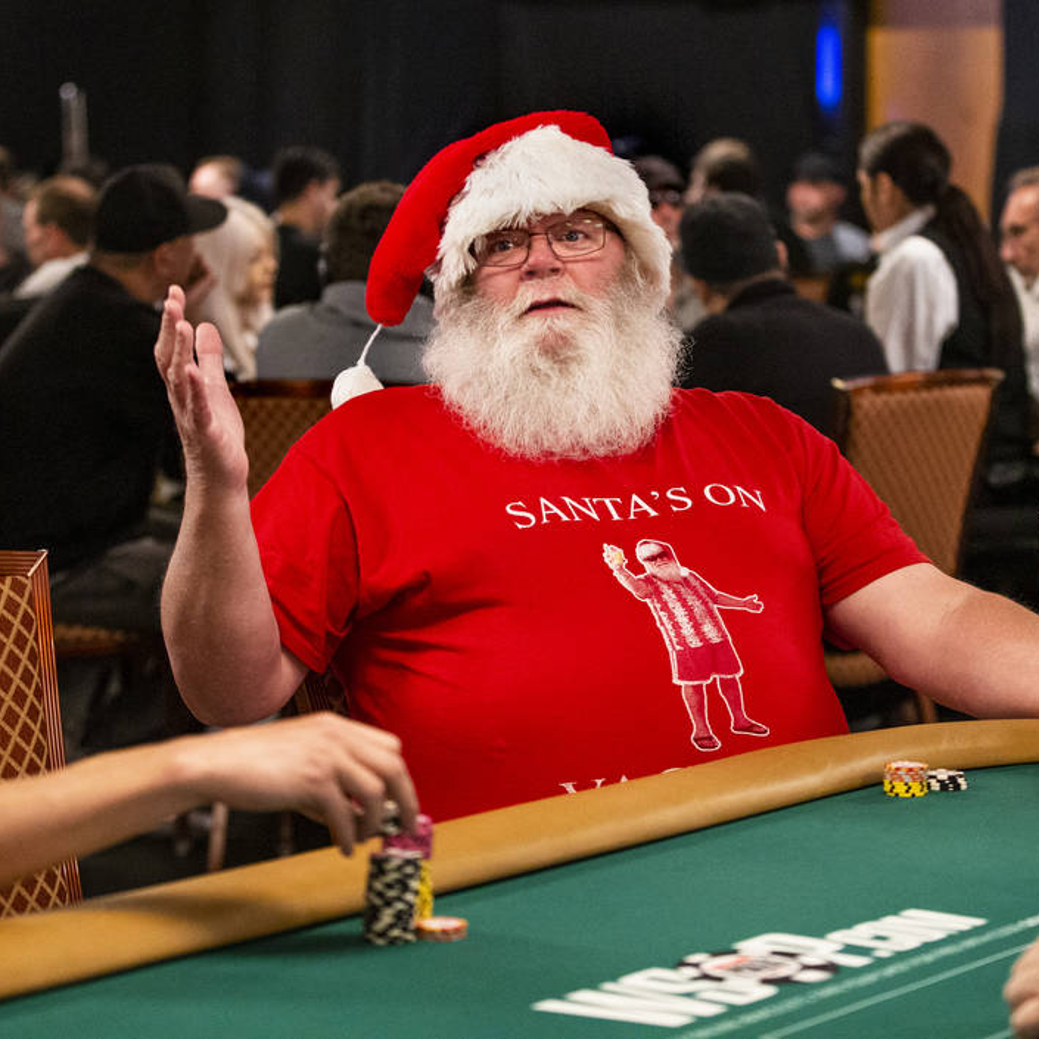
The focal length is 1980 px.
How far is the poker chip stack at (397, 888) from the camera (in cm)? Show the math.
Edge pixels: (395, 816), (395, 945)
True size ≈ 10.3 cm
Size in the image = 945 − 816 = 129 px
Depth = focal length × true size / size in the image = 1980 × 10.3 / 129 = 158.1 cm
